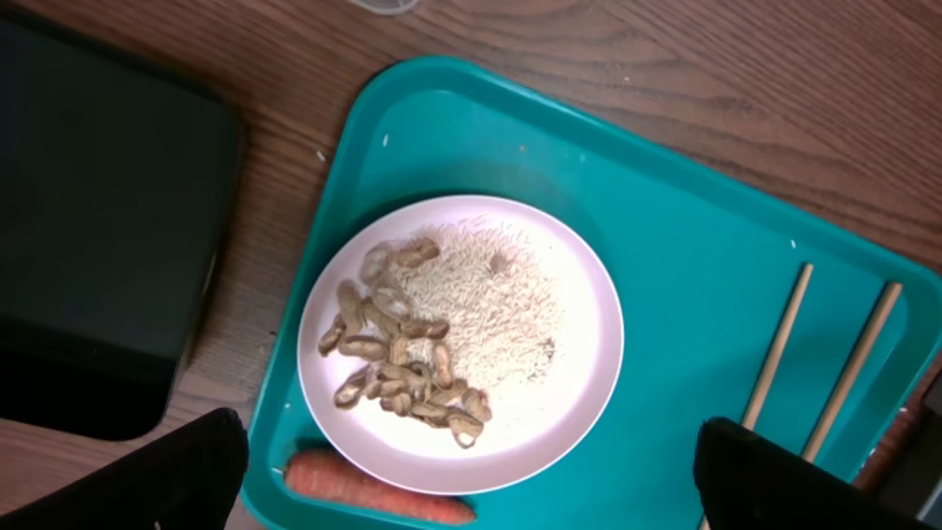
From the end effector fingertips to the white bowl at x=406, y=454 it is 9 inches.
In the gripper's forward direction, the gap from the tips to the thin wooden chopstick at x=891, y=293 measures 8 inches.
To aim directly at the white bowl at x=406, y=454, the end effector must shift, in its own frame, down.
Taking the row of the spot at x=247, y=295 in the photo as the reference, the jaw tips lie below it.
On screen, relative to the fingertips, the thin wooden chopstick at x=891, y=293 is higher.
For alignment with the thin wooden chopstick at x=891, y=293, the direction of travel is right.
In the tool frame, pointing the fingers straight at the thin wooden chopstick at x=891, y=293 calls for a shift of 11 inches right and 3 inches down.
